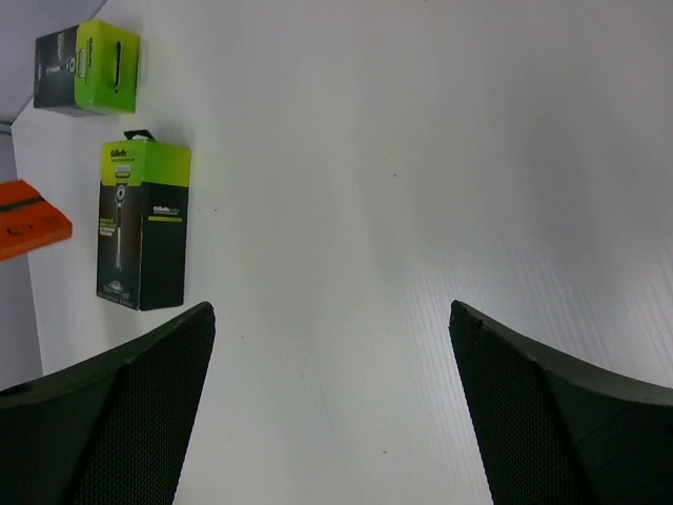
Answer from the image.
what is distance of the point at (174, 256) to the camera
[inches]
18.0 inches
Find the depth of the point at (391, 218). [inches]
12.5 inches
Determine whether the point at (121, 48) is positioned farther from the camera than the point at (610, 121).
Yes
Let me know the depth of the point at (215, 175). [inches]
17.3 inches
